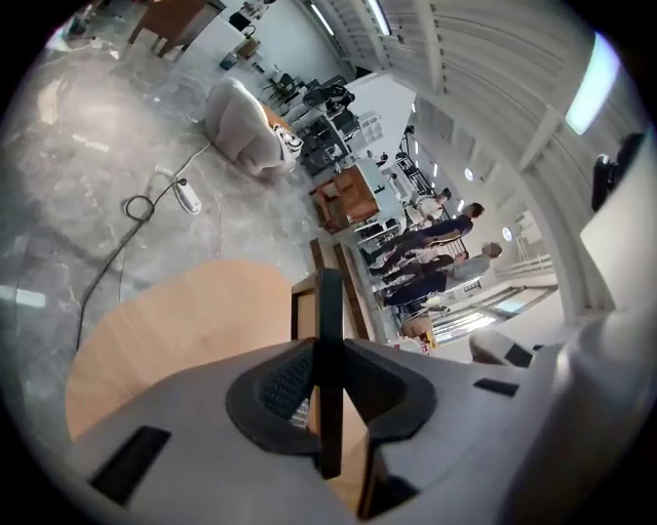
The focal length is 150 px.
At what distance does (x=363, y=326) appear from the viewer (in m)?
1.546

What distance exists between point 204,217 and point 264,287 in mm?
682

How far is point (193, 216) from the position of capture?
1.976 feet

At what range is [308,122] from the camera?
2.592m

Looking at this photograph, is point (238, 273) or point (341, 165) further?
point (341, 165)

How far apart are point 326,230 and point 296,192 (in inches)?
26.29

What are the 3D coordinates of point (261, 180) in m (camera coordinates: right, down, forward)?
(-0.583, -0.726, 1.212)

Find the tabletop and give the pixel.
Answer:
[176, 317]

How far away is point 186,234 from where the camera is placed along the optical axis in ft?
1.807

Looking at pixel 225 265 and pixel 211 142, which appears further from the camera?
pixel 211 142

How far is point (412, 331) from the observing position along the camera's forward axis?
2903mm

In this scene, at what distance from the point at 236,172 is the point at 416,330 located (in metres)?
3.813

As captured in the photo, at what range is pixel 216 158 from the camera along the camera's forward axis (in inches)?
32.30

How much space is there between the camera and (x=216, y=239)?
2.254ft

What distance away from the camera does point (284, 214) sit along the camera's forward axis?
1.353m

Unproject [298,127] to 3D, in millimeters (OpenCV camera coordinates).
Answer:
(-608, -2816, 2584)

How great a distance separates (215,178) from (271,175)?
0.506 metres

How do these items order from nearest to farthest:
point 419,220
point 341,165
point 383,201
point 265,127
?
1. point 265,127
2. point 383,201
3. point 419,220
4. point 341,165
